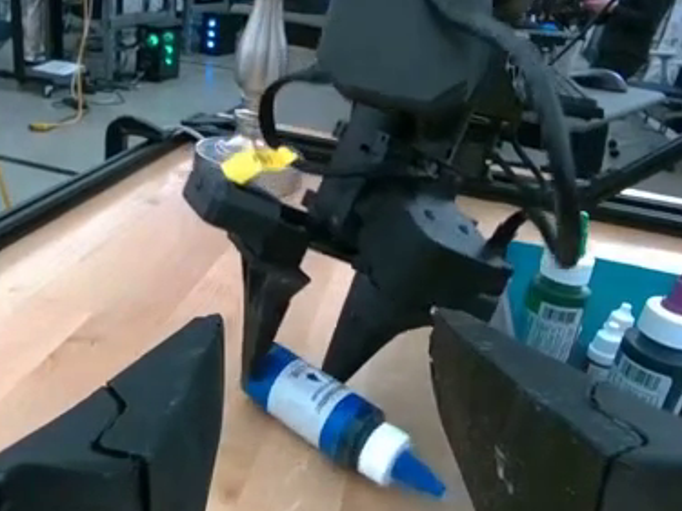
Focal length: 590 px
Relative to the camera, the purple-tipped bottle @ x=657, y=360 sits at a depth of eleven inches.
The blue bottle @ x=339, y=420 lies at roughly eleven inches from the camera.
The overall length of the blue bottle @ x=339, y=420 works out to four inches.
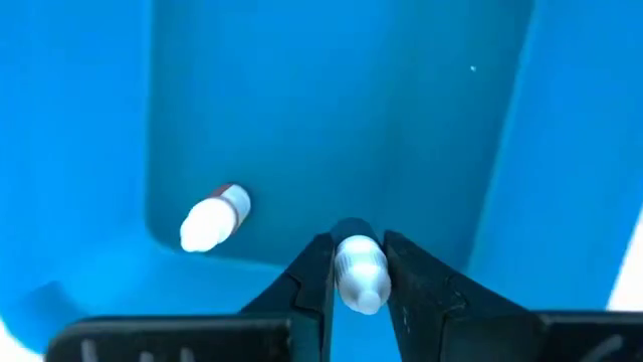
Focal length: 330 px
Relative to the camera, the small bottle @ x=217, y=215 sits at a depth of five inches.
